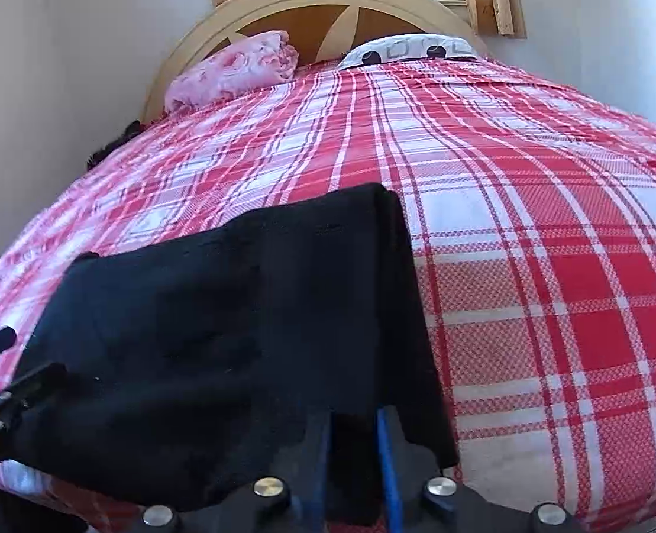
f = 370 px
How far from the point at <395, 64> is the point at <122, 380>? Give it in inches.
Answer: approximately 54 in
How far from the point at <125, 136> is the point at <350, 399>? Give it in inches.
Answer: approximately 79 in
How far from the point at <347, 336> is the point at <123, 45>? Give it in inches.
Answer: approximately 88 in
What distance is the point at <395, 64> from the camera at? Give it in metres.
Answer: approximately 1.20 m
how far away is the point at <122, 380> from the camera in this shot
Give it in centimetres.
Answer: approximately 14 cm
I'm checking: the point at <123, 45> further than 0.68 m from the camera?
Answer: yes
